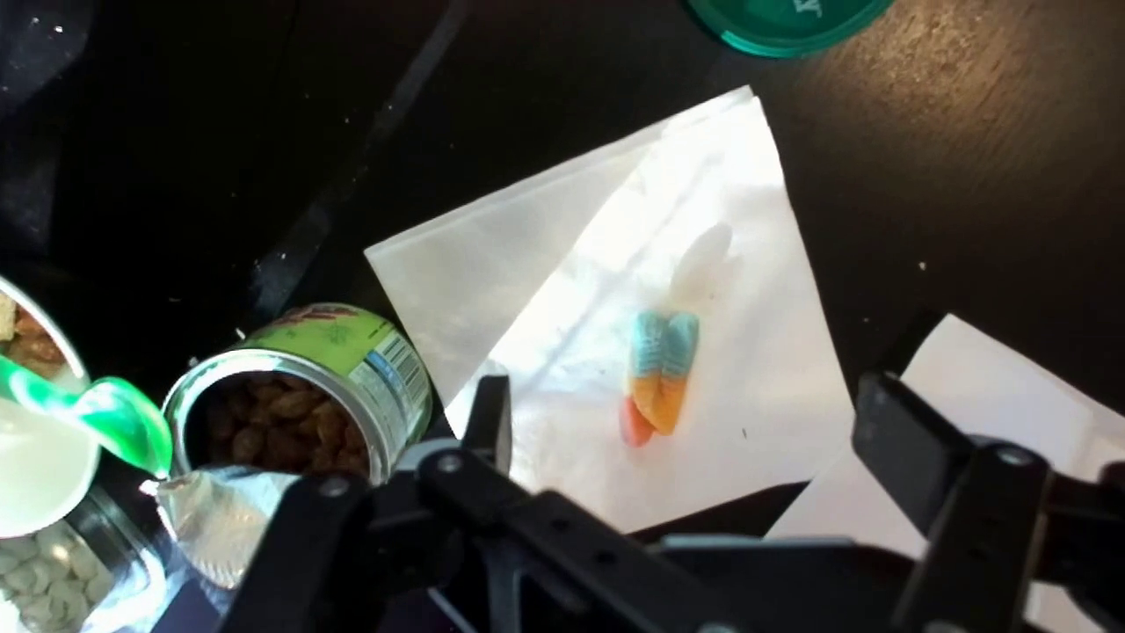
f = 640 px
the napkin located at column 756, row 369 measured width (centimeters):
17.1
